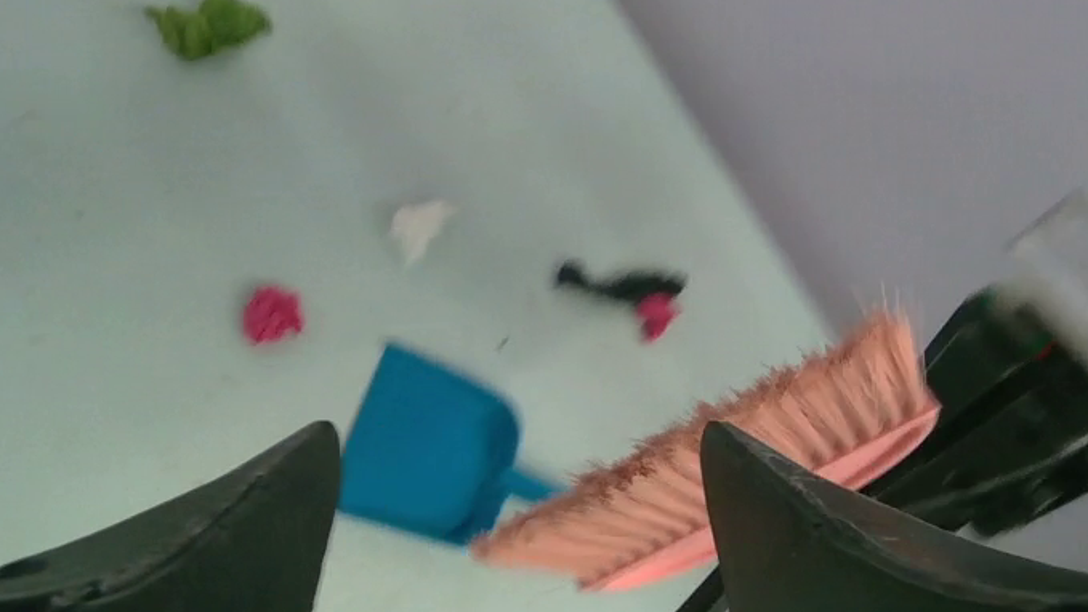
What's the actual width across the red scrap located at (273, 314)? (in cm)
3.6 cm.
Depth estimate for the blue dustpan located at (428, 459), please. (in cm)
48.1 cm.
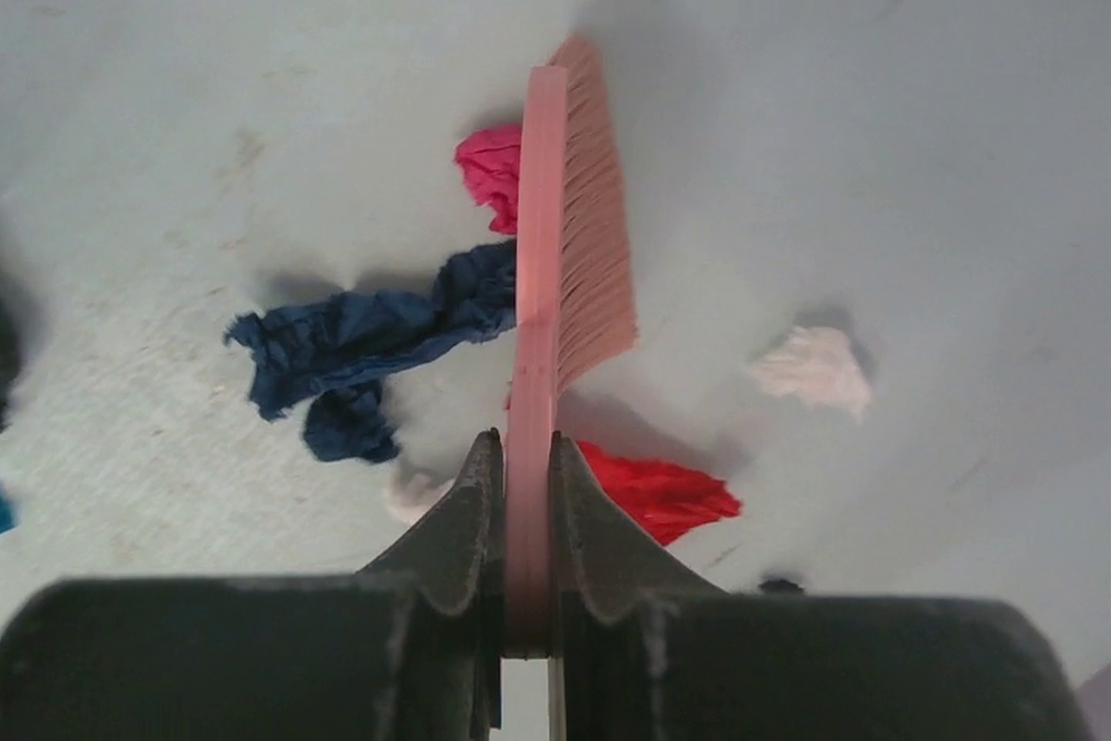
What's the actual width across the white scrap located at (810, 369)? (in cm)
3.7 cm.
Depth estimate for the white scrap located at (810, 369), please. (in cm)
30.2 cm.
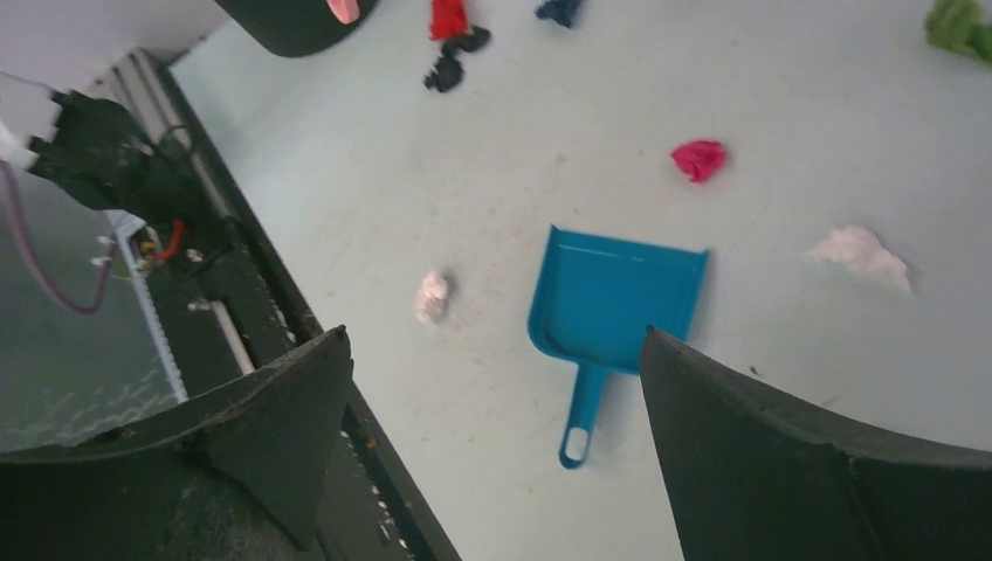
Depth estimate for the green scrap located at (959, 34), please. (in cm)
38.3 cm.
